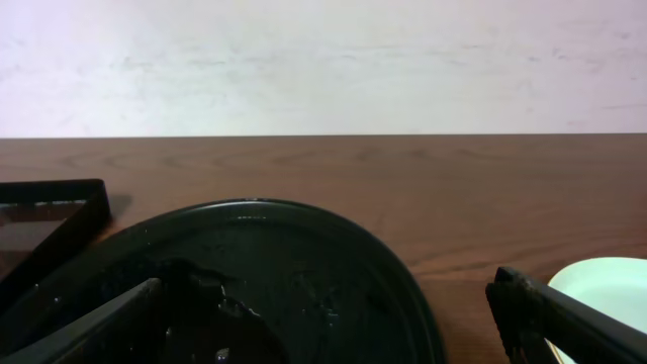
The gripper's remaining advance to be level with the pale plate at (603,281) is 6.1 inches.
The lateral shift required before the jaws line up with the pale plate is 9.8 inches right.
